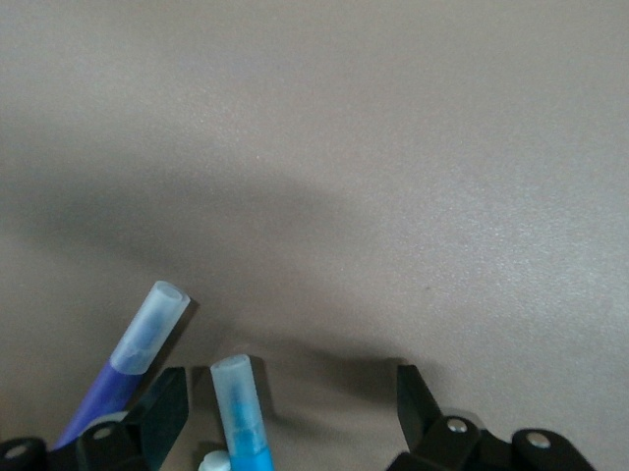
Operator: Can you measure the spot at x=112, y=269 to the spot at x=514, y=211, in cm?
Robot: 16.2 centimeters.
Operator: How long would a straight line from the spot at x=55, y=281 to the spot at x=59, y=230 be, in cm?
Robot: 2.2 centimeters.
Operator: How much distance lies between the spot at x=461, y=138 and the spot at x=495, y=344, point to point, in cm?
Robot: 8.1 centimeters.
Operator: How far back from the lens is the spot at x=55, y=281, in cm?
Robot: 15.9 centimeters.
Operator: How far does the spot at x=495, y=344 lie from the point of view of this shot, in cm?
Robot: 14.6 centimeters.
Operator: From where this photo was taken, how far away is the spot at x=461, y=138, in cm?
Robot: 14.5 centimeters.
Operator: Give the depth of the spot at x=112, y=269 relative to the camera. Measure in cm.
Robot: 15.7 centimeters.
